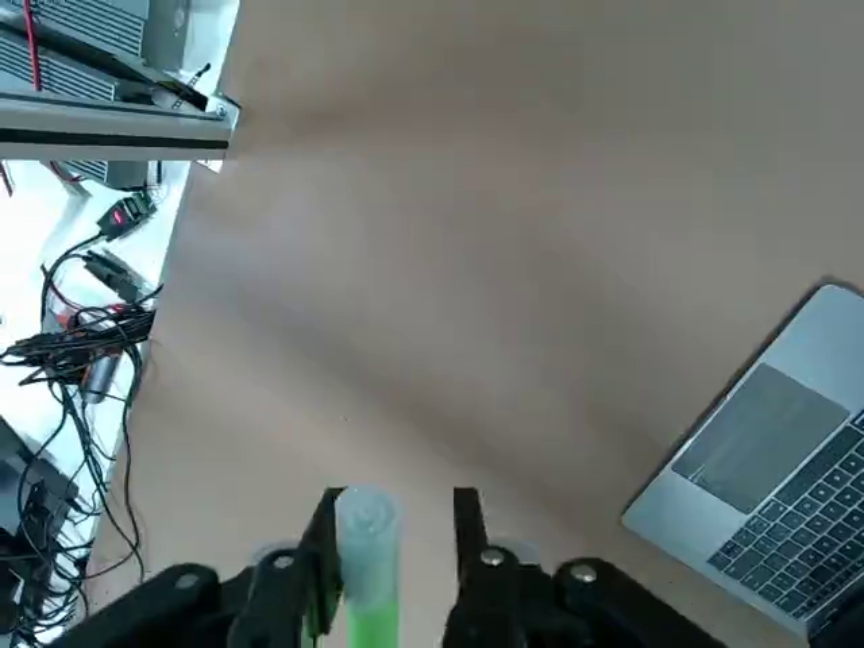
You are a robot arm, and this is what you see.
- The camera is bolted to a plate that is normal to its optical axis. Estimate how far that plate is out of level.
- 25°.
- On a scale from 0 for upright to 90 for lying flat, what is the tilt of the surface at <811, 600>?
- 88°.
